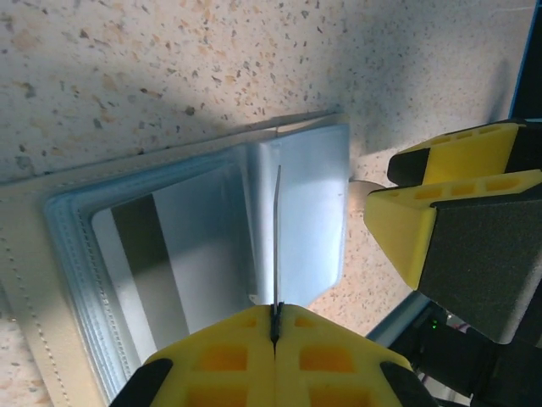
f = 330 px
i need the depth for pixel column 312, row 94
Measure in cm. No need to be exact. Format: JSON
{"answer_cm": 16}

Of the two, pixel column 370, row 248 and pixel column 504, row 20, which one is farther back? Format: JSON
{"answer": "pixel column 504, row 20"}

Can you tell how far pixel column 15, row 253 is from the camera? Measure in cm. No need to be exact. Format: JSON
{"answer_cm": 9}

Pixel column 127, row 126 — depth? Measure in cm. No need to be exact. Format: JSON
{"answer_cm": 10}

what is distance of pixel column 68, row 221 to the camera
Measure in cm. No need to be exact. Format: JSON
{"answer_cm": 9}

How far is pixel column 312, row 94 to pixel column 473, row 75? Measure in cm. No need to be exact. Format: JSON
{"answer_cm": 26}

